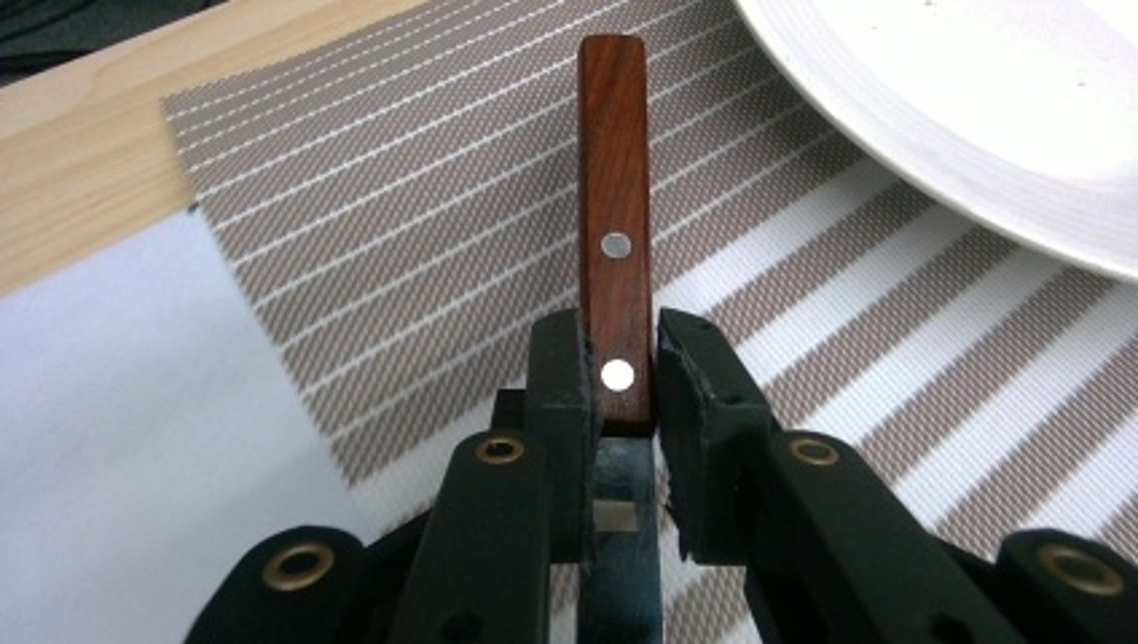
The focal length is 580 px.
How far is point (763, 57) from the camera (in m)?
0.18
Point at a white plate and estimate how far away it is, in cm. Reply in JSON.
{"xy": [978, 87], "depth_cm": 17.2}
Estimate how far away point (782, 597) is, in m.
0.07
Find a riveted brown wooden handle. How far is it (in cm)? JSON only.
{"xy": [613, 65], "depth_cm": 11.8}
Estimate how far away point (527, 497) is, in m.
0.06
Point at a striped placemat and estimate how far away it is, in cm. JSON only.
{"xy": [935, 344], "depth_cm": 14.5}
